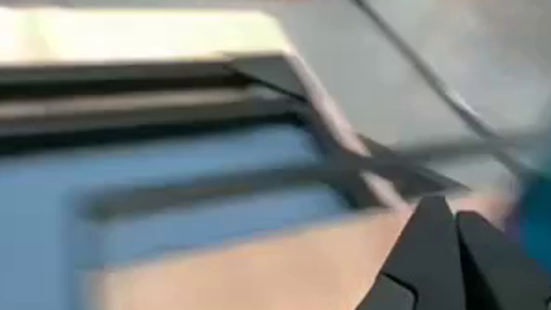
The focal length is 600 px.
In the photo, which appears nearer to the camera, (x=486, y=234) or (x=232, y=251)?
(x=486, y=234)

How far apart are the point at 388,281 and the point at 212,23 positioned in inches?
21.04

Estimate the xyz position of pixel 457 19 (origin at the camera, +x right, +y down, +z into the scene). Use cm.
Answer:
(82.0, -61.4, 261.9)

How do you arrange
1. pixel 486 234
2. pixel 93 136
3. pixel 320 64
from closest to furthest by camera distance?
pixel 486 234
pixel 93 136
pixel 320 64

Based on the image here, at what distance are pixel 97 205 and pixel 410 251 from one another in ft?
1.125

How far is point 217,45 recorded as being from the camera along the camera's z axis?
1.819ft

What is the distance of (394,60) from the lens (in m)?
2.229

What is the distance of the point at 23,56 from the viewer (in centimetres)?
49.1

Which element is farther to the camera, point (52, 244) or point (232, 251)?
point (52, 244)

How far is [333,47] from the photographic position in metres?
2.202

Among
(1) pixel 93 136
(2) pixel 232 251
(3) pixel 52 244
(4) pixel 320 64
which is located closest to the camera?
(2) pixel 232 251

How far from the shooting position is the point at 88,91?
0.460m

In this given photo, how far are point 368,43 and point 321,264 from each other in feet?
7.032

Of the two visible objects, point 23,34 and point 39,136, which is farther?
point 23,34

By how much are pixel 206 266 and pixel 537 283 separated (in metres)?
0.143

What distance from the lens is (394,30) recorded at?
7.830 ft

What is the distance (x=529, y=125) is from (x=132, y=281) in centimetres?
211.1

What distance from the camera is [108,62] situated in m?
0.486

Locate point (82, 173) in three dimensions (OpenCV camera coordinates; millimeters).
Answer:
(-119, 11, 420)

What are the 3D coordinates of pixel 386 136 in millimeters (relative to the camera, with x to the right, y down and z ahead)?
(348, -57, 1849)

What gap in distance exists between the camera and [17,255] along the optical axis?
368 mm

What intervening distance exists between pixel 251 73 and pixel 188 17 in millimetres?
116

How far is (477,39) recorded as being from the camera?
250.2 cm
